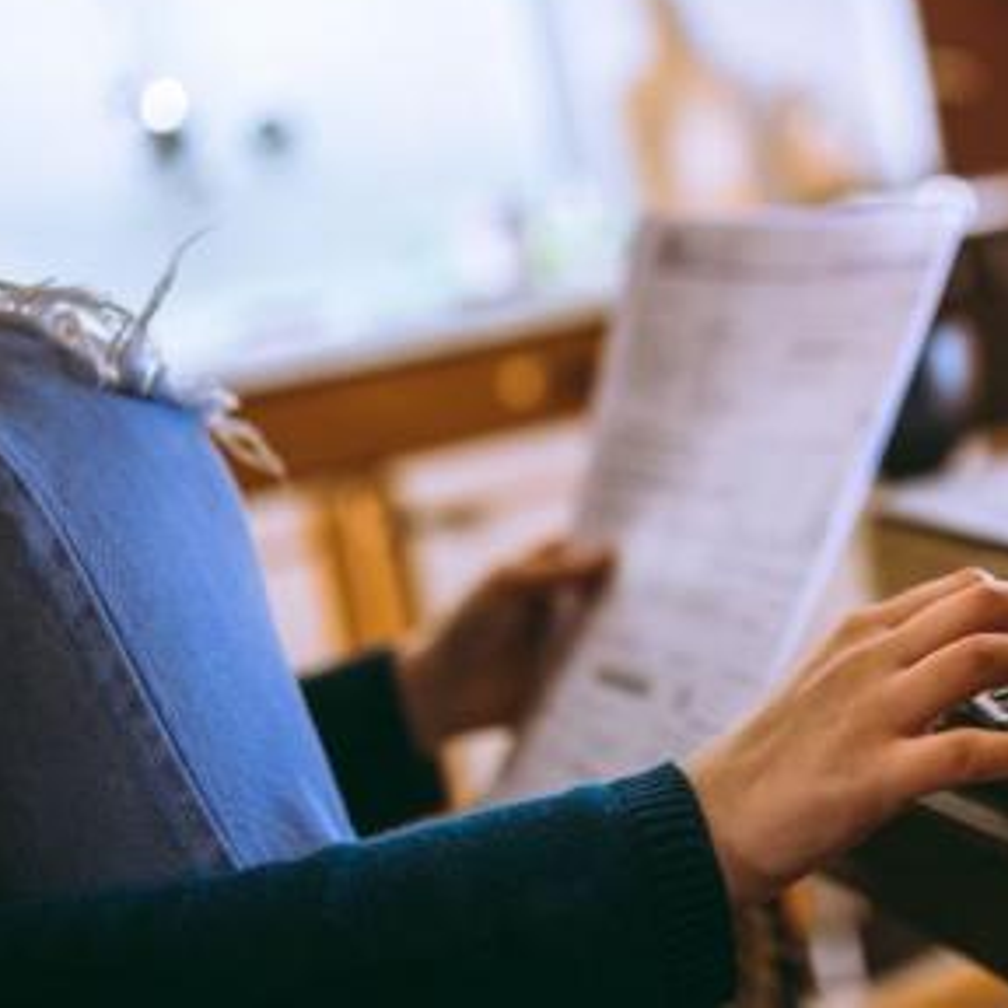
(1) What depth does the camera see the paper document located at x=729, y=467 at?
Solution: About 1237 mm.
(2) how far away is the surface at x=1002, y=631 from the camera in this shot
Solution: About 945 mm.
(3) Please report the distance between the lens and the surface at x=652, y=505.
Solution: About 1287 mm.
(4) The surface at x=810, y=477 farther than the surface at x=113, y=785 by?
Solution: About 258 mm.
